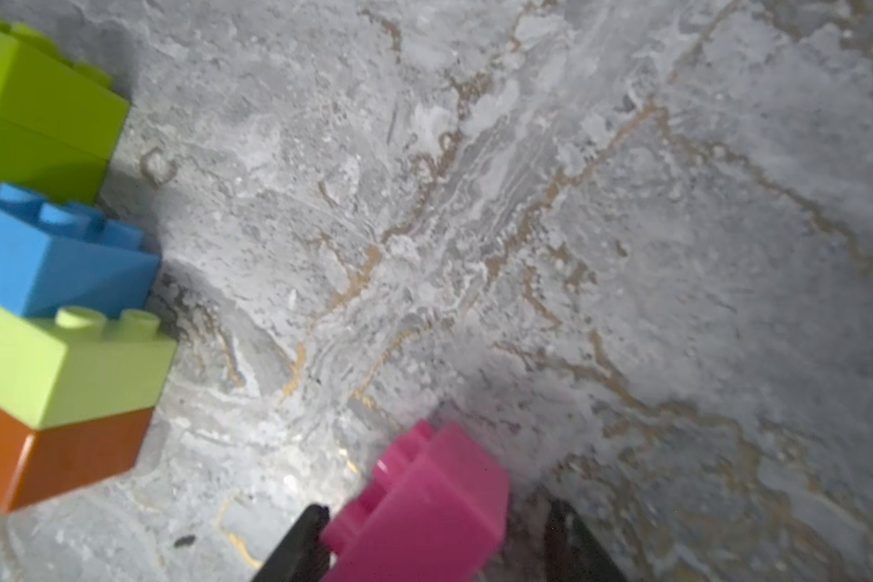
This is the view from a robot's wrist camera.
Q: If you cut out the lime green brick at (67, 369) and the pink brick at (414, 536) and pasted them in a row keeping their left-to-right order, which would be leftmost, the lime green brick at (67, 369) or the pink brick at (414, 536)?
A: The lime green brick.
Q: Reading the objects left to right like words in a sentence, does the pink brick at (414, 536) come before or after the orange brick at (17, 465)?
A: After.
